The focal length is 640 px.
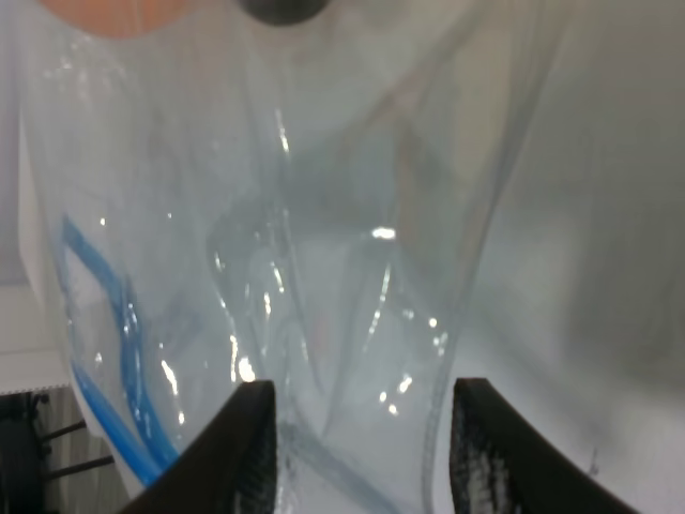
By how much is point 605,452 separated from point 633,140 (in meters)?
0.054

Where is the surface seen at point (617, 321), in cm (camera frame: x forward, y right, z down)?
(11.1, 4.7, 1.0)

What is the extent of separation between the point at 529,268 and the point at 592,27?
0.044 metres

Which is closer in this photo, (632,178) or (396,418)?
(632,178)

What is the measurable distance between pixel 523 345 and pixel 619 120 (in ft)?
0.149

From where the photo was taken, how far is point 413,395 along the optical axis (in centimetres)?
15.9

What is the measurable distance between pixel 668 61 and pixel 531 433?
0.200ft

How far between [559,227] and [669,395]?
34mm

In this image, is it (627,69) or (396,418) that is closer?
(627,69)

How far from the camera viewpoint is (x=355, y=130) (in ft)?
0.562

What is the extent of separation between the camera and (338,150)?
0.178m

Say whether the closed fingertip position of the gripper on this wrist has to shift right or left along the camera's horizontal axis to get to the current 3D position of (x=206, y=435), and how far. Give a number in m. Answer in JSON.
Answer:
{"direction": "left", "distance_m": 0.024}

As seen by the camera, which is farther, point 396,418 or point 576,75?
point 396,418

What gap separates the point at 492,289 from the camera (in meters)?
0.133

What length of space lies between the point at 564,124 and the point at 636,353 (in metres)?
0.042

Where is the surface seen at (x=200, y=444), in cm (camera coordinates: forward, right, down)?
(9.3, -2.0, 2.6)

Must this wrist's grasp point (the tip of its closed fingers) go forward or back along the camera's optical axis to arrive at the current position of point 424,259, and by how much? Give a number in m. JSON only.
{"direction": "forward", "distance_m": 0.032}

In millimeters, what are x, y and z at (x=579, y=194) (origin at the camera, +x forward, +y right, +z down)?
(115, 43, -12)

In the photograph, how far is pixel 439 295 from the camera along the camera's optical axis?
148 millimetres

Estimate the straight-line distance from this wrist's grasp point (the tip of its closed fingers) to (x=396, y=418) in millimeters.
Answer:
47

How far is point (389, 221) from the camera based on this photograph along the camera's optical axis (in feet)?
0.536

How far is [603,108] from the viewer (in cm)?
11.1

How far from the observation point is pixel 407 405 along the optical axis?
161 millimetres

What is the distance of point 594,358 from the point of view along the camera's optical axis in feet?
0.377

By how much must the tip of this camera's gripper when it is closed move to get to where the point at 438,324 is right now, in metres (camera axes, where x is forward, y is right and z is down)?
(0.029, 0.018, -0.016)
